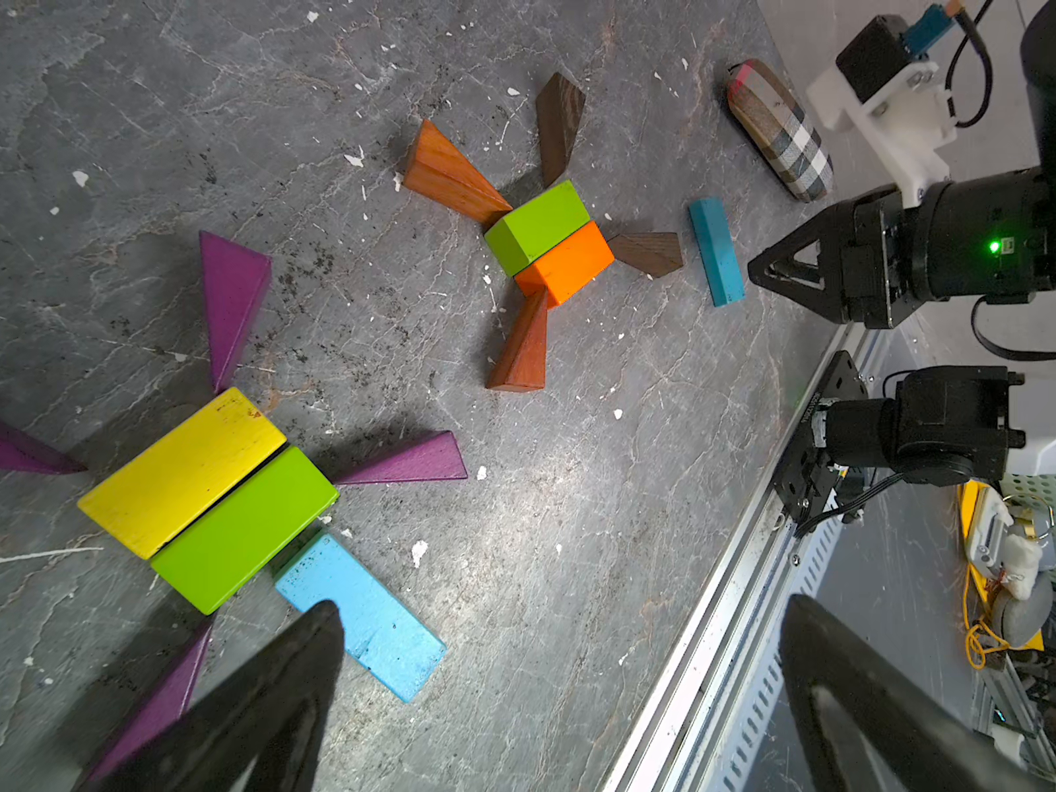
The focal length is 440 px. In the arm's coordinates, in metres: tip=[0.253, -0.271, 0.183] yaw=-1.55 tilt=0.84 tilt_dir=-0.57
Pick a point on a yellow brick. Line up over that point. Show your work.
Yellow brick: at (169, 485)
Spot straight below the gripper: (395, 537)
Offset right in the image: about -0.089 m
Offset up in the image: about 0.027 m
Image right, in the arm's axes = (cos(yaw), sin(yaw)) = (cos(-1.55), sin(-1.55)) = (0.021, -1.000)
Image up, in the arm's axes = (-sin(yaw), cos(yaw)) = (1.000, 0.021)
Move = offset right * image right + offset up * image up = -0.089 * (0.021, -1.000) + 0.027 * (1.000, 0.021) = (0.025, 0.090) m
New position = tip + move = (0.253, -0.271) + (0.025, 0.090) = (0.278, -0.181) m
Length of the move = sqrt(0.025^2 + 0.090^2) = 0.093 m
Lined up before the move (within 0.02 m)? 0.093 >= 0.02, so no
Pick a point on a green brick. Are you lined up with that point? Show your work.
Green brick: at (209, 562)
Spot straight below the gripper: (395, 537)
Offset right in the image: about -0.075 m
Offset up in the image: about 0.000 m
Image right, in the arm's axes = (cos(yaw), sin(yaw)) = (cos(-1.55), sin(-1.55)) = (0.021, -1.000)
Image up, in the arm's axes = (-sin(yaw), cos(yaw)) = (1.000, 0.021)
Move = offset right * image right + offset up * image up = -0.075 * (0.021, -1.000) + 0.000 * (1.000, 0.021) = (-0.002, 0.075) m
New position = tip + move = (0.253, -0.271) + (-0.002, 0.075) = (0.251, -0.196) m
Length of the move = sqrt((-0.002)^2 + 0.075^2) = 0.075 m
Lined up (within 0.02 m)? 0.075 >= 0.02, so no
